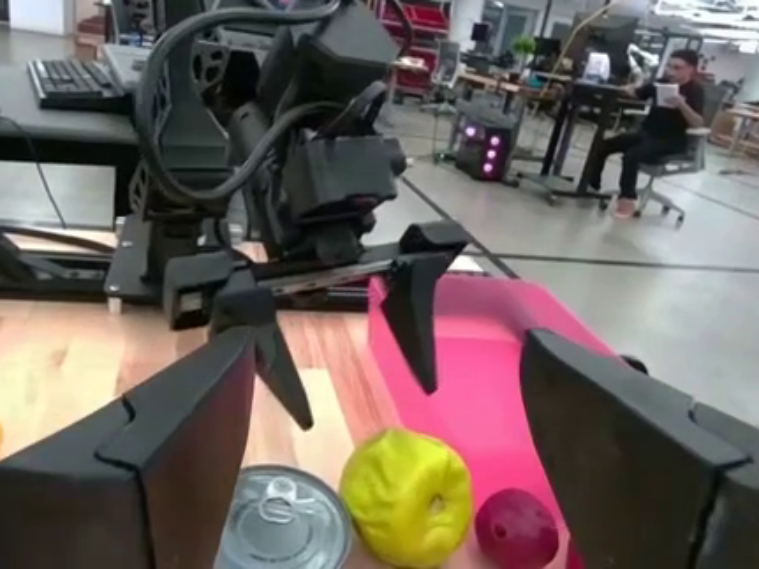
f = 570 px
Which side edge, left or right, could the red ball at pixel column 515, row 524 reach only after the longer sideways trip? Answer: Left.
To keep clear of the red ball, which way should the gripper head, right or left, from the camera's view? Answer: Left.
